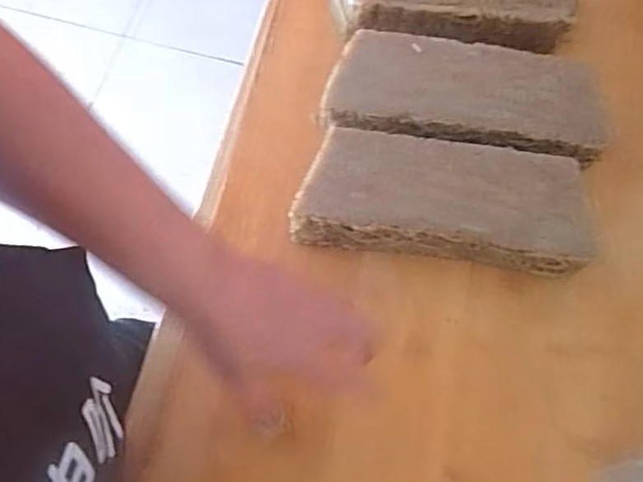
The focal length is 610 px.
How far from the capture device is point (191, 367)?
0.466 m

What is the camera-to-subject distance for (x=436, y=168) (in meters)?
0.462

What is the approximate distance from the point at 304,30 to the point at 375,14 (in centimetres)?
7.8

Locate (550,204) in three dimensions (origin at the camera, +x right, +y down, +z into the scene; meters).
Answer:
(0.168, -0.027, 0.449)

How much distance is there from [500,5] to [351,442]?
0.375 metres

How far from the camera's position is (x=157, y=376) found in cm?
46.8

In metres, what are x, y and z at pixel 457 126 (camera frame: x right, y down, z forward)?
(0.107, -0.090, 0.479)

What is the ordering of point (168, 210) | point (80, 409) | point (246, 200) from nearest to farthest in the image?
point (80, 409), point (168, 210), point (246, 200)

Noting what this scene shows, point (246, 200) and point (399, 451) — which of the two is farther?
point (246, 200)

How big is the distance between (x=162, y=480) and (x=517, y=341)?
286mm

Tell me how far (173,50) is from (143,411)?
1.191 metres

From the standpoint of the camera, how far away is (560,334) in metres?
0.478

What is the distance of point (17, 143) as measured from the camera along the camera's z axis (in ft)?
0.955

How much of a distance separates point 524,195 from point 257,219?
0.684ft

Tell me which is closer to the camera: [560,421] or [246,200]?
[560,421]

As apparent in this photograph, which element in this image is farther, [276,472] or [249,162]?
[249,162]

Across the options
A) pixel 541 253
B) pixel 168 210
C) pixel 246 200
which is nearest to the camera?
pixel 168 210

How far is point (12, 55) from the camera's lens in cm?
28.7

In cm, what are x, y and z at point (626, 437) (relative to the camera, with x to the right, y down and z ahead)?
(22.3, 14.4, 44.7)

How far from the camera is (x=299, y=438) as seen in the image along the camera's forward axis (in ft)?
1.487

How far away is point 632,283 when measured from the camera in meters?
0.489

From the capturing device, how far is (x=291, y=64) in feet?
1.832

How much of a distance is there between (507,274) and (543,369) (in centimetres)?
7.7
